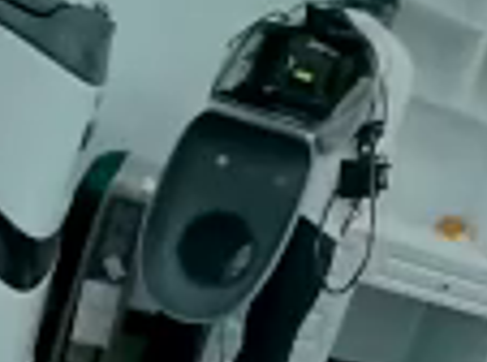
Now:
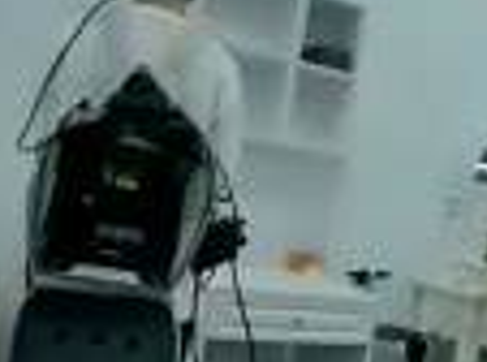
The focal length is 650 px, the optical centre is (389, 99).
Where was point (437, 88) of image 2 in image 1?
out of view
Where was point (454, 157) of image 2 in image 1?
out of view
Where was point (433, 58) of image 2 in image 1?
out of view
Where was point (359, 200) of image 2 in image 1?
out of view
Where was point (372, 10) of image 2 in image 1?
out of view
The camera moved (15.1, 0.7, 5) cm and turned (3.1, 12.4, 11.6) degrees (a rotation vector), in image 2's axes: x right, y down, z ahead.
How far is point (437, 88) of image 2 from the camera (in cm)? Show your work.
Match in image 1: out of view, so can't triangulate
Depth by eye ≈ 296.1 cm
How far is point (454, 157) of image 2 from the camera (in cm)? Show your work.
Match in image 1: out of view, so can't triangulate
Depth by eye ≈ 298.7 cm
